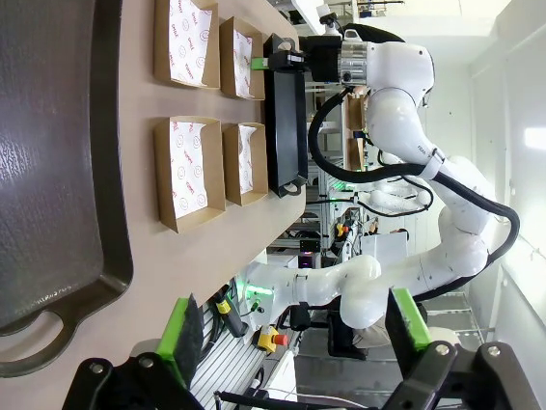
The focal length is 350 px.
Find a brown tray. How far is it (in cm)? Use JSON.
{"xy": [65, 250], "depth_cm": 26.9}
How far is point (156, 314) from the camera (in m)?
0.402
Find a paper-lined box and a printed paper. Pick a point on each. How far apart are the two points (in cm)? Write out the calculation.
Paper-lined box: pixel (187, 140), depth ~ 48.5 cm
Printed paper: pixel (189, 21), depth ~ 46.7 cm
Gap across the image ~ 18.0 cm
Depth gap = 48.5 - 46.7 = 1.8 cm
Distance = sqrt(gap across the image**2 + depth gap**2) = sqrt(18.0**2 + 1.8**2) = 18.1 cm
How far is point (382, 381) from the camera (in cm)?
360.5
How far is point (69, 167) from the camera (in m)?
0.278
